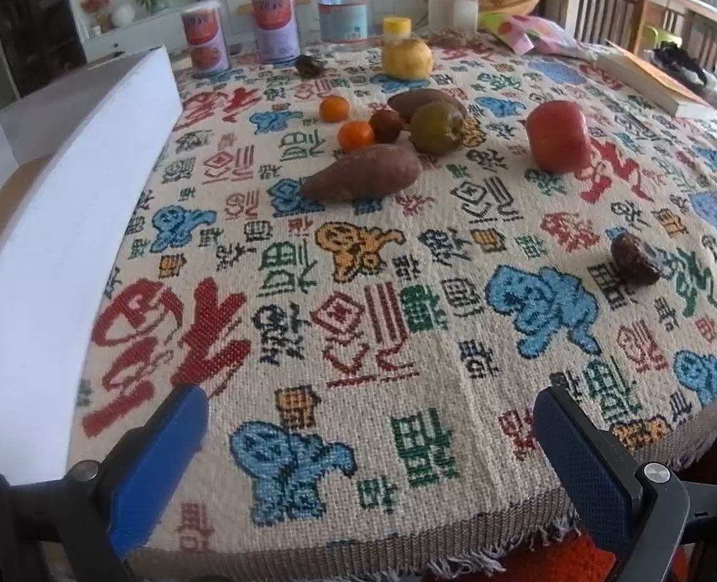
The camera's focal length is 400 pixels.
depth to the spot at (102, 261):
25.5cm.
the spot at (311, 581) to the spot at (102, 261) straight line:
25.6cm.
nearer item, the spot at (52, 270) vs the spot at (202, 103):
The spot at (52, 270).
